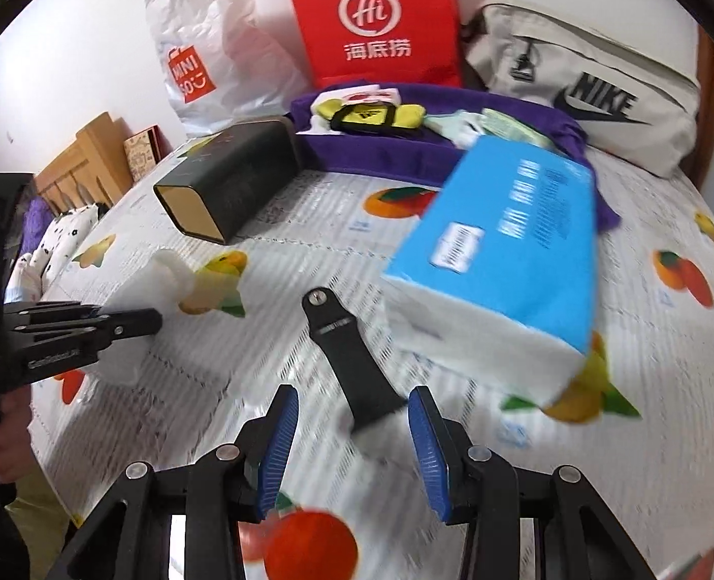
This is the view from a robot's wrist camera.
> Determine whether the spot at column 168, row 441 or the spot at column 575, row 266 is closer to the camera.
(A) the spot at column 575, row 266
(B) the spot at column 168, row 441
A
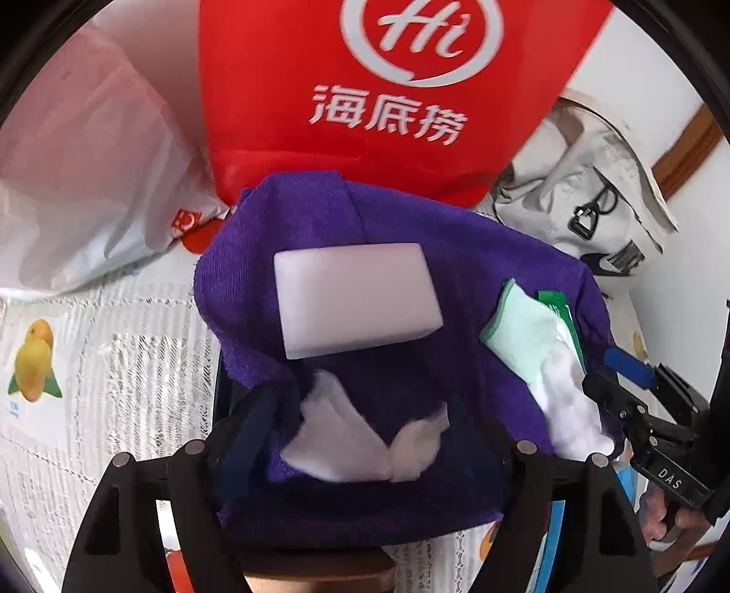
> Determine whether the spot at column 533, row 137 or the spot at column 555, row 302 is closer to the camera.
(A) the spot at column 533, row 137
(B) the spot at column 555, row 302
A
